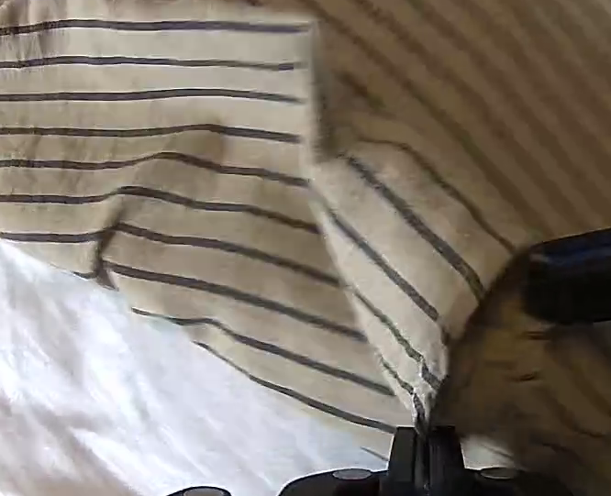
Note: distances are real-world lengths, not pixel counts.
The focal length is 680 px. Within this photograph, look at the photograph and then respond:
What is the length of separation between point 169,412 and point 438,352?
100mm

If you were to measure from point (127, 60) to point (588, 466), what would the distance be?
192 mm

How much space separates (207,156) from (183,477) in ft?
0.332

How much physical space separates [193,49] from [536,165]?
0.382 feet

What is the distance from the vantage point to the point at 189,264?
7.52 inches

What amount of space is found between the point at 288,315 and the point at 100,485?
0.091m

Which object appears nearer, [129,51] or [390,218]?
[390,218]

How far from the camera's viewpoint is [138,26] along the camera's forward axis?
0.630 feet

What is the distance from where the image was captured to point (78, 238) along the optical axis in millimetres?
200

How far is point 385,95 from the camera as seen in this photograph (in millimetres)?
222

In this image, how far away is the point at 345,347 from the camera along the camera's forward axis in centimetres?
18.6

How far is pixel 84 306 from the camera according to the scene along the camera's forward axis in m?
0.219

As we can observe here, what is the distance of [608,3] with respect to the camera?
0.227m

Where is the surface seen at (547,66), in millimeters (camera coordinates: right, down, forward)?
(83, -65, 223)

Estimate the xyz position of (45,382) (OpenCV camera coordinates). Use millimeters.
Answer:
(-89, 44, 217)

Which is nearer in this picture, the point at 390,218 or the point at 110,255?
the point at 390,218

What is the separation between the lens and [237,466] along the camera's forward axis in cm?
21.0

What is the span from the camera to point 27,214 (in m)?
0.203

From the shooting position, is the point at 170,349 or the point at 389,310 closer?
the point at 389,310

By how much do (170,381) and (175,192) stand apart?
0.062 m

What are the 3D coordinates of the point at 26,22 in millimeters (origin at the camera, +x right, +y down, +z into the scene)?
(-92, -72, 199)
